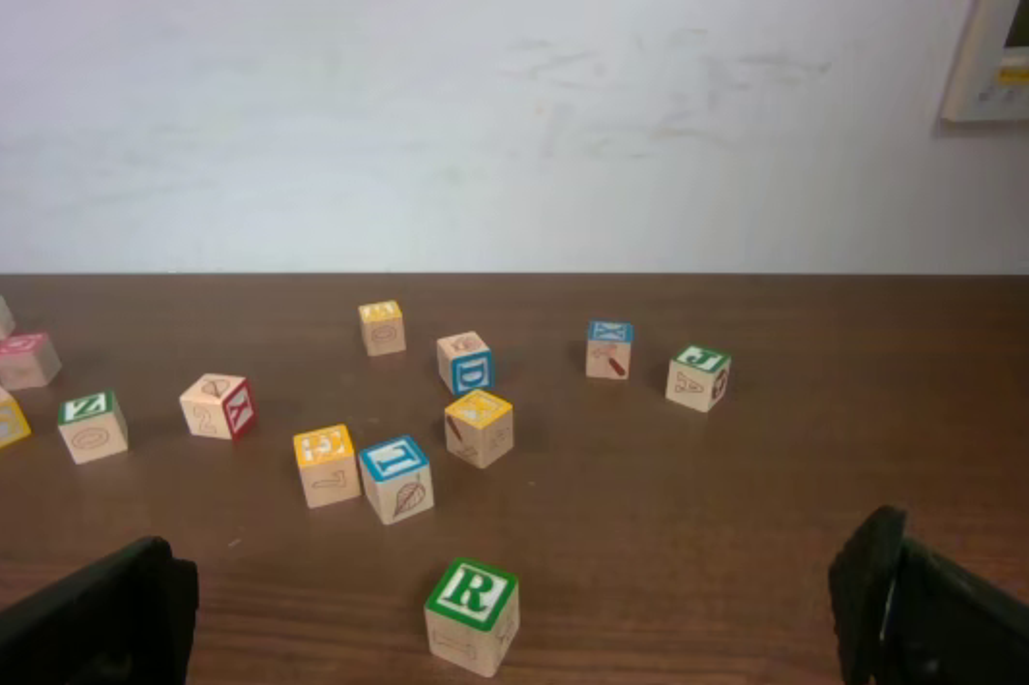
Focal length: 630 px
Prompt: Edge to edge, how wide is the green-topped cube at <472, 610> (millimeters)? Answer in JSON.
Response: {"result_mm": 38}

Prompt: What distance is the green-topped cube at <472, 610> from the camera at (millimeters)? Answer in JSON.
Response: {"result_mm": 252}

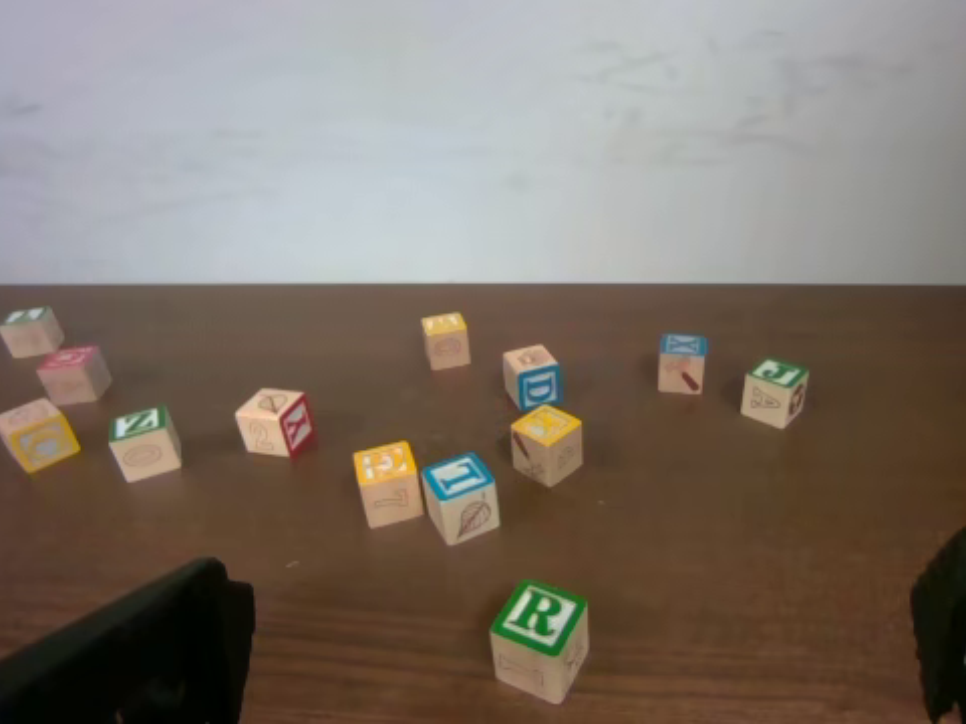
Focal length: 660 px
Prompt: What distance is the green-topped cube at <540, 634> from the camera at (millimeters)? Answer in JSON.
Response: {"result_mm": 252}

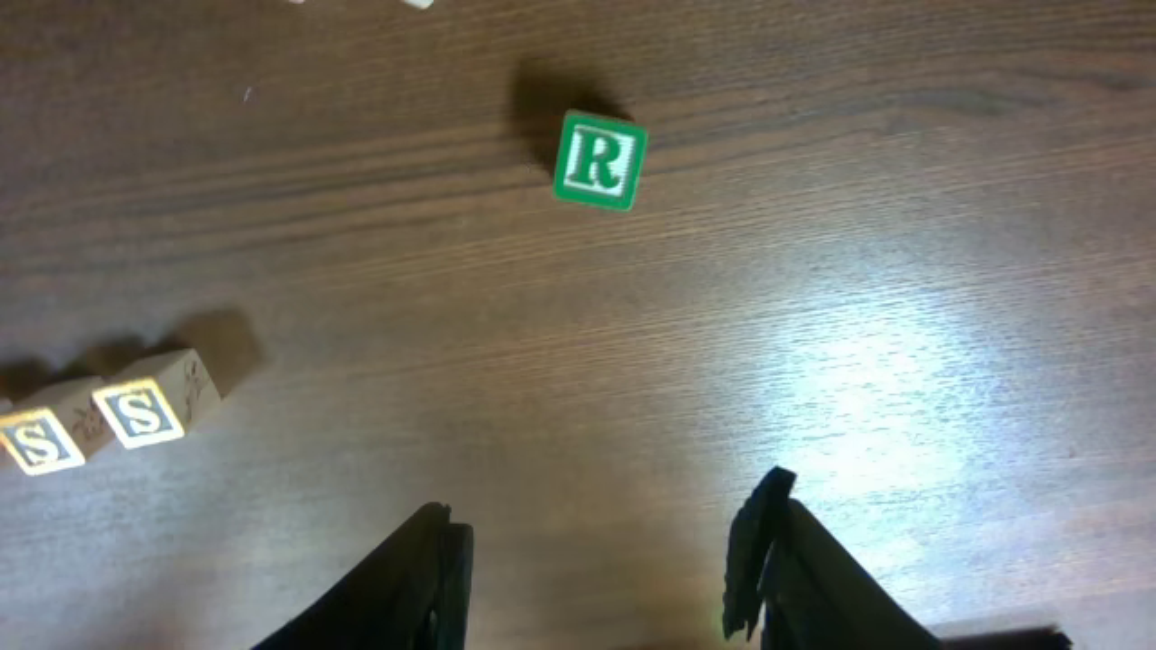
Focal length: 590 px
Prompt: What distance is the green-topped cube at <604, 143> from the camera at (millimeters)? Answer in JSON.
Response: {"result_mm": 213}

